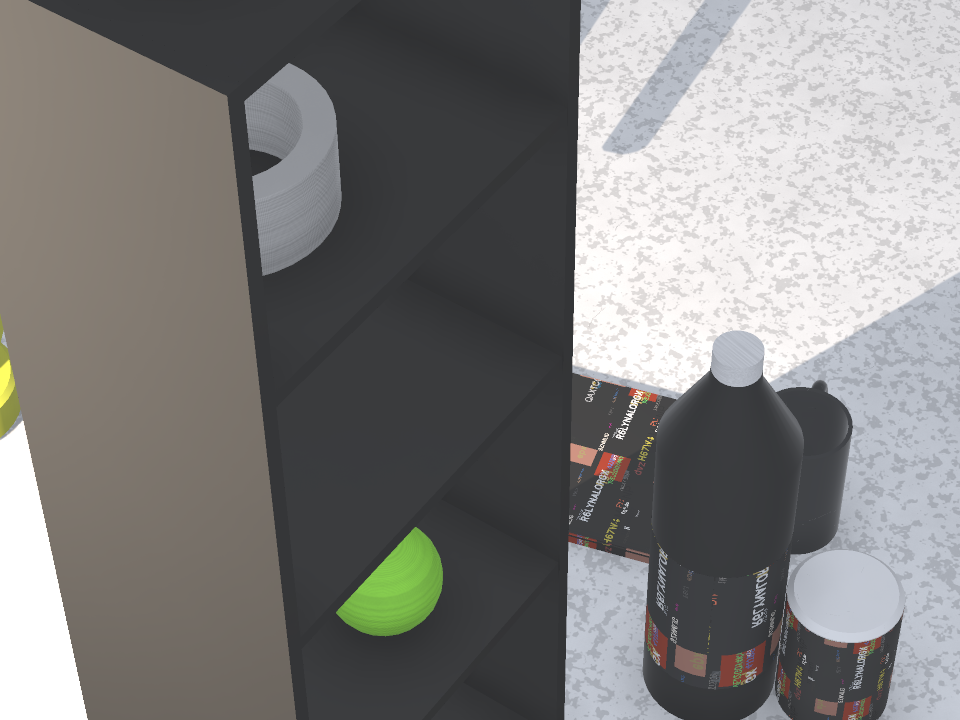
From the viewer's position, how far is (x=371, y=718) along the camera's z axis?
56.03 inches

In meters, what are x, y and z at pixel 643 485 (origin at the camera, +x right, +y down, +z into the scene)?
(0.115, 0.088, 1.773)

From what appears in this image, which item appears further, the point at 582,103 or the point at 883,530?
the point at 582,103

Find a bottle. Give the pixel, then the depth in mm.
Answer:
(721, 538), 1504 mm

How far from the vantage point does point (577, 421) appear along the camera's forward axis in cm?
181.5

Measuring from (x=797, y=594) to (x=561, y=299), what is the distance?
1.112 ft

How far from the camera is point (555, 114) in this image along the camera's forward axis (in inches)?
48.60

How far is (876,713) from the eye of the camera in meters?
1.63

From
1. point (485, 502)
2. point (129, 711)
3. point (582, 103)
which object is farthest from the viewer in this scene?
point (582, 103)

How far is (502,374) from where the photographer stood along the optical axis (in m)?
1.36

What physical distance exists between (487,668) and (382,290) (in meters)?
0.53

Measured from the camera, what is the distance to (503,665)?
5.292 feet

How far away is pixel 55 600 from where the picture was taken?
67.74 inches

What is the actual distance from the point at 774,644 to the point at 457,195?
1.748 ft

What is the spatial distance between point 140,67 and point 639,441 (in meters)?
0.86

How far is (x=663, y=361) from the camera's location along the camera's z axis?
1.87m

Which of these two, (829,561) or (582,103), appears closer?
(829,561)

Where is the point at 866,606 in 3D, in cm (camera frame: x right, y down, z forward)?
(24.1, 15.4, 157.2)
